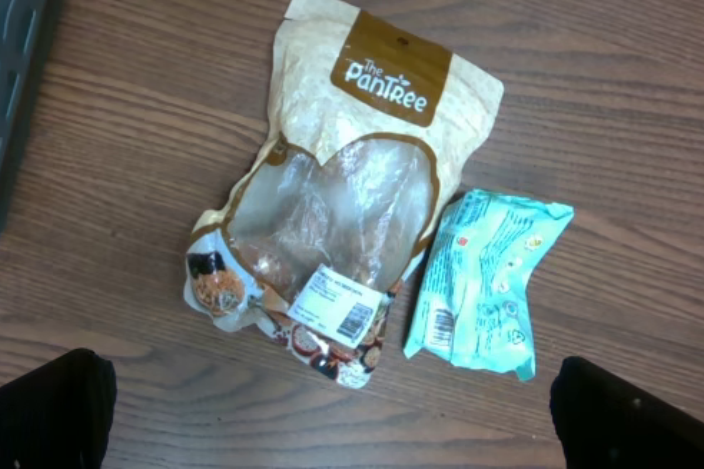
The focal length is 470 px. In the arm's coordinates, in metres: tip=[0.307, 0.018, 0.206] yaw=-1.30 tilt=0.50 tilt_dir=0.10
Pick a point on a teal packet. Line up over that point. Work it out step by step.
Teal packet: at (501, 230)
Going straight down, the gripper lands at: (298, 280)
Offset right in the image ≈ 0.124 m
Offset up in the image ≈ 0.031 m
Image right, in the arm's axes = (cos(yaw), sin(yaw)) = (cos(-1.30), sin(-1.30)) = (0.267, -0.964)
Image up, in the arm's axes = (-sin(yaw), cos(yaw)) = (0.964, 0.267)
Move = offset right · image right + offset up · image up = 0.124 · (0.267, -0.964) + 0.031 · (0.964, 0.267) = (0.063, -0.111) m
Goal = tip + move = (0.307, 0.018) + (0.063, -0.111) = (0.370, -0.093) m
Distance to move = √(0.063² + (-0.111)²) = 0.128 m
Already lined up (within 0.02 m)? 0.128 ≥ 0.02, so no
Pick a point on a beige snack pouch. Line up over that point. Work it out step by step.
Beige snack pouch: at (304, 256)
Going straight down, the gripper lands at: (298, 280)
Offset right in the image ≈ 0.003 m
Offset up in the image ≈ 0.014 m
Image right, in the arm's axes = (cos(yaw), sin(yaw)) = (cos(-1.30), sin(-1.30)) = (0.267, -0.964)
Image up, in the arm's axes = (-sin(yaw), cos(yaw)) = (0.964, 0.267)
Move = offset right · image right + offset up · image up = 0.003 · (0.267, -0.964) + 0.014 · (0.964, 0.267) = (0.014, 0.001) m
Goal = tip + move = (0.307, 0.018) + (0.014, 0.001) = (0.321, 0.019) m
Distance to move = √(0.014² + 0.001²) = 0.014 m
Already lined up (within 0.02 m)? 0.014 < 0.02, so yes
